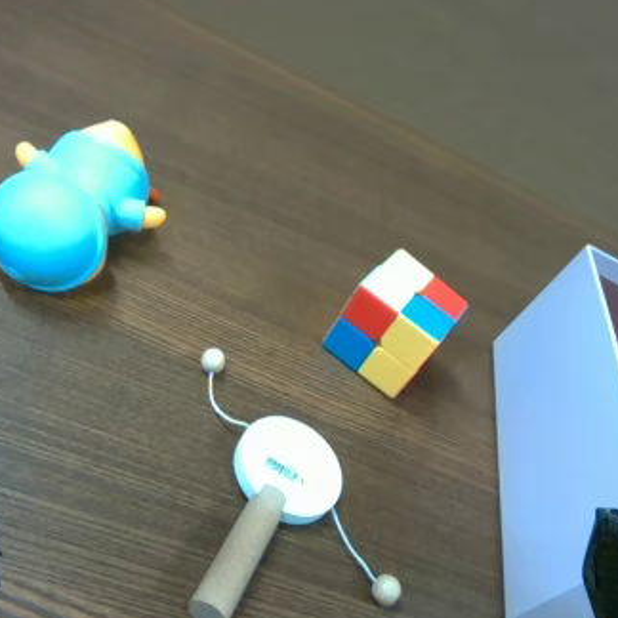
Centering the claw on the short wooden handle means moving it 0.024 meters to the left and 0.106 meters down.
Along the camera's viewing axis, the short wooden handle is 0.214 meters out.
